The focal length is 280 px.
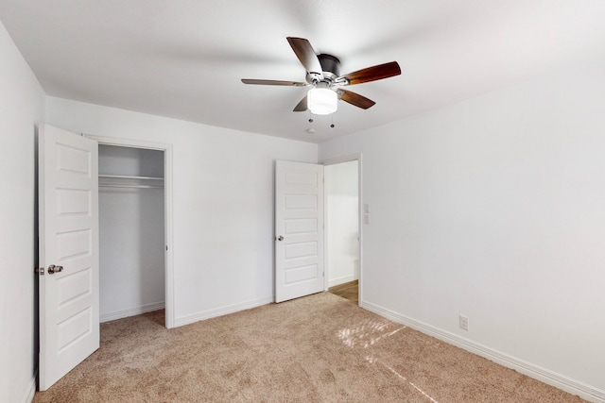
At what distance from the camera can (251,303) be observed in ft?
12.4

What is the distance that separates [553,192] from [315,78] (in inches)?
79.8

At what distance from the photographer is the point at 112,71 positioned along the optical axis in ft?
6.81

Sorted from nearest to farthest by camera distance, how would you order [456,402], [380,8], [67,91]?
[380,8] → [456,402] → [67,91]

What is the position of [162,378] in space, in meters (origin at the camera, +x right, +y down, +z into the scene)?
(-1.13, 1.43, 2.22)

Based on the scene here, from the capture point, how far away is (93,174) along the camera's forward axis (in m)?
2.62

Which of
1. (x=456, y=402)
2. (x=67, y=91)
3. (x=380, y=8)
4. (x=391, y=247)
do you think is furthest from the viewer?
(x=391, y=247)

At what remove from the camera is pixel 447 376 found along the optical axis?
2.25 metres

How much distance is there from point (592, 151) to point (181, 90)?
10.5 feet

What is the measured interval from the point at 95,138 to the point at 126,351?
210cm

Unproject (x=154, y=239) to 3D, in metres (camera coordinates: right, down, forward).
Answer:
(-1.99, 0.51, 3.71)

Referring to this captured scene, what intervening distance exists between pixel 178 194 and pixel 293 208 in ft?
5.14

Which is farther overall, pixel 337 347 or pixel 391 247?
pixel 391 247

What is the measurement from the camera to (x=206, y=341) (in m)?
2.84

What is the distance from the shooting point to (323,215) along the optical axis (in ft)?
14.4

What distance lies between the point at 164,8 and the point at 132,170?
8.85ft

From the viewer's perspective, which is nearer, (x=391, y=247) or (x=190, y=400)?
(x=190, y=400)

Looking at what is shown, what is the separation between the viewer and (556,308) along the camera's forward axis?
2137 millimetres

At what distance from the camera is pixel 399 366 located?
2375 mm

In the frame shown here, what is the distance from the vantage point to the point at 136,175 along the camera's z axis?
142 inches

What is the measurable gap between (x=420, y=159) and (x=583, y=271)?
5.31ft

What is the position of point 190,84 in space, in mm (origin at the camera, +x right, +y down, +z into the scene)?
(-932, -975, 2299)

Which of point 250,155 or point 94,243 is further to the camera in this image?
point 250,155
